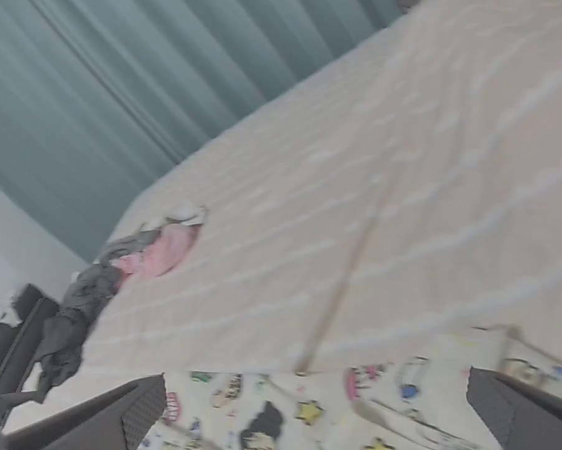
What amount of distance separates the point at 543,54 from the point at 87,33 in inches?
74.23

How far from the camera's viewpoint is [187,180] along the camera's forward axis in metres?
1.204

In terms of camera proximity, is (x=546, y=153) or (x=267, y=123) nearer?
(x=546, y=153)

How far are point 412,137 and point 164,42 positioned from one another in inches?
56.97

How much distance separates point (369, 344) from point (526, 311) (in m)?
0.138

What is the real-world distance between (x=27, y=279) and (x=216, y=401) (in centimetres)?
272.0

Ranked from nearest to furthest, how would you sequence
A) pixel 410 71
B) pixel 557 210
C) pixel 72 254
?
pixel 557 210 < pixel 410 71 < pixel 72 254

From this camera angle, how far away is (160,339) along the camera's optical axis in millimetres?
529

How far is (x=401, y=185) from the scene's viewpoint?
366mm

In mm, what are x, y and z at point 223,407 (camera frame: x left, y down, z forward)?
(64, 195, 318)

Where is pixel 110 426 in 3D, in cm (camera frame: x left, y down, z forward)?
(4.2, 4.8, 6.5)

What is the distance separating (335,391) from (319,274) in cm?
14.7

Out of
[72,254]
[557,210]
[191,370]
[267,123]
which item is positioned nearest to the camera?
[557,210]

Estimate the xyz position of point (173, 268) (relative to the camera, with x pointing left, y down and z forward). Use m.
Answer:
(0.245, 0.098, 0.714)

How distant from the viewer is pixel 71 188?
2.087 metres

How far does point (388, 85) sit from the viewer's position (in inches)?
22.02

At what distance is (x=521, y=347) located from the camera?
17.3 cm

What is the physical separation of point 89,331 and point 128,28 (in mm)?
1367

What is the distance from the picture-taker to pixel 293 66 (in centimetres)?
139.5

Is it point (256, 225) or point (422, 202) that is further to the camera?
point (256, 225)

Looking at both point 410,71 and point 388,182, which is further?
point 410,71

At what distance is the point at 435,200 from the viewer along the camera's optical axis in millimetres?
315

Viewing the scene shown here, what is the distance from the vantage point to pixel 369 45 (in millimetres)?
945
